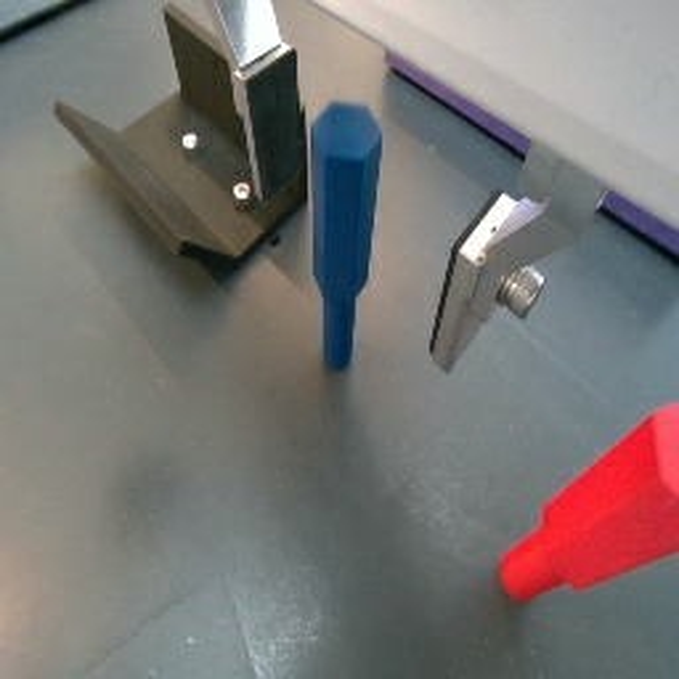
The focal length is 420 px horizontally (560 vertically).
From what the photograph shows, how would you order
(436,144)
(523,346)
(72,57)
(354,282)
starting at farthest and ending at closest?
(72,57), (436,144), (523,346), (354,282)

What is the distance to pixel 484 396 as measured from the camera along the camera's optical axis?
0.201m

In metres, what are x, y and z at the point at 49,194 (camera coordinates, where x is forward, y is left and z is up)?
(0.255, 0.176, 0.067)

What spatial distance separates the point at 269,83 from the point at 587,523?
14.0cm

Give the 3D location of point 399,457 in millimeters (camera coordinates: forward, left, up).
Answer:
(188, -31, -40)

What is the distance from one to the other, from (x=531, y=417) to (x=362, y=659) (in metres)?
0.113

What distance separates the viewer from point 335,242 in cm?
14.4

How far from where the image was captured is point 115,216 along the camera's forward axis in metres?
0.248

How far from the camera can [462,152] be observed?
27.5 centimetres

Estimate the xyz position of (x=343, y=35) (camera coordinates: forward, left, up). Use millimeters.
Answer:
(333, -9, 184)

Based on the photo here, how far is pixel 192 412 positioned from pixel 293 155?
10.1 cm

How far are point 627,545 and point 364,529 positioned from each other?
0.322 ft

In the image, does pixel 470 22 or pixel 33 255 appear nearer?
pixel 470 22

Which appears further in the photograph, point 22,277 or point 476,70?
point 22,277

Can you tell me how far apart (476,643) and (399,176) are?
7.81 inches

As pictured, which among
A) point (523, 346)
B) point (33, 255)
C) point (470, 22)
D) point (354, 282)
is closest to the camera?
point (470, 22)

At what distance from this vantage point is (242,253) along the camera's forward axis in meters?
0.229

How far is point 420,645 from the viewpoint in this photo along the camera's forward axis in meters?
0.157

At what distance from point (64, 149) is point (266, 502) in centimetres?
23.0

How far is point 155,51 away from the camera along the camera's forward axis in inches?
12.67

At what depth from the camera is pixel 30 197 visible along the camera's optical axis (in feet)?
0.833

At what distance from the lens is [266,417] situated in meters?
0.195

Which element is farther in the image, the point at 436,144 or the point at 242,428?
the point at 436,144
